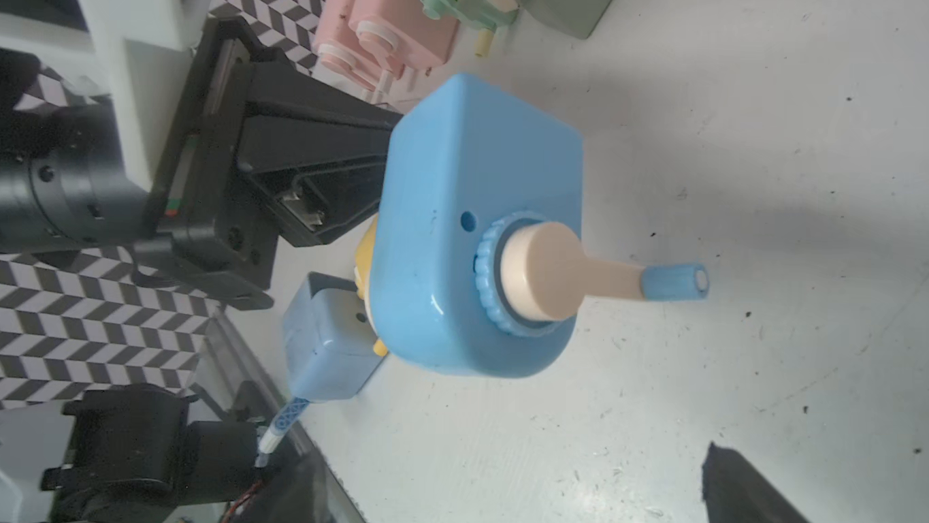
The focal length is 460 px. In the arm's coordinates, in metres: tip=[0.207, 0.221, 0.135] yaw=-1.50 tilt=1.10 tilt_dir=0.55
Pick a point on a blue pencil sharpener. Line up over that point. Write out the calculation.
Blue pencil sharpener: pixel (477, 232)
Spot straight below the gripper: (707, 451)
Error right in the picture ≈ -0.009 m
Error up in the picture ≈ 0.051 m
Picture right, in the arm's axes = (cos(yaw), sin(yaw)) = (cos(-1.50), sin(-1.50)) = (0.071, -0.997)
Picture up, in the arm's axes = (-sin(yaw), cos(yaw)) = (0.997, 0.071)
Move = error right × picture right + error up × picture up = -0.009 × (0.071, -0.997) + 0.051 × (0.997, 0.071) = (0.050, 0.013) m
Target = tip + move = (0.207, 0.221) + (0.050, 0.013) = (0.257, 0.234) m
Distance to move = √(0.050² + 0.013²) = 0.052 m
Lined up to begin with (within 0.02 m)? 0.052 ≥ 0.02, so no
